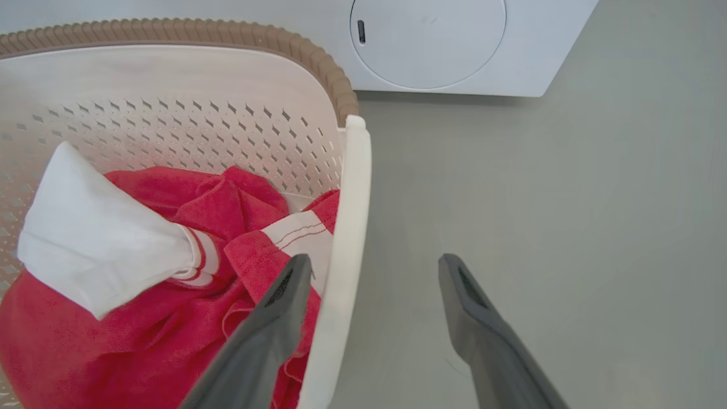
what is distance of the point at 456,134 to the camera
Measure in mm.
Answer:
298
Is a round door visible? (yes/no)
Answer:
Yes
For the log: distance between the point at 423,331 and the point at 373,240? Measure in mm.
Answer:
81
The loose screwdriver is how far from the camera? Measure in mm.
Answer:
Not in view
